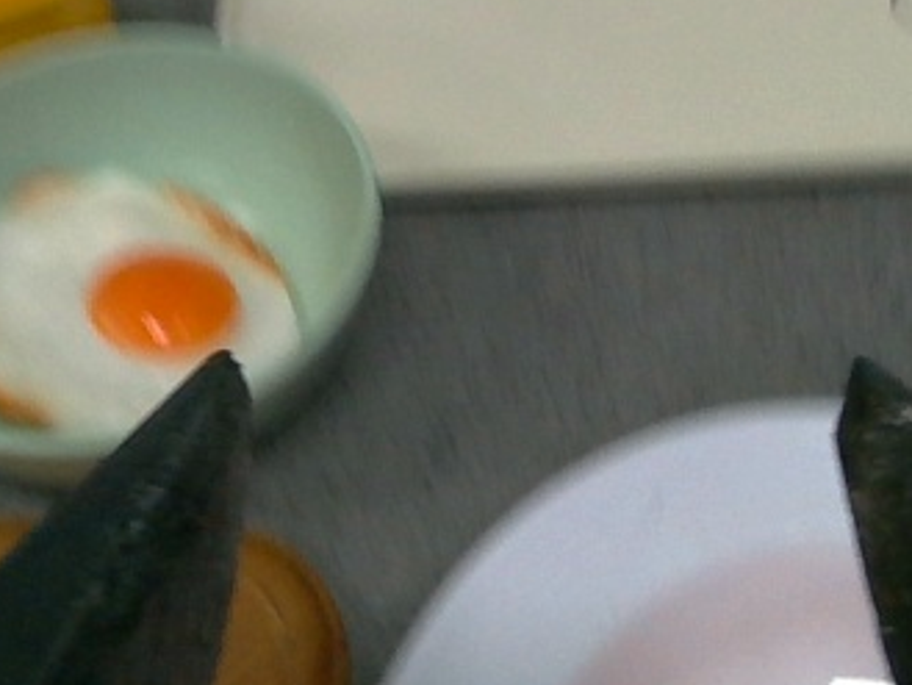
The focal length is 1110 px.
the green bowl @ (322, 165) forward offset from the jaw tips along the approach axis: 0.188 metres.
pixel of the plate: (652, 625)
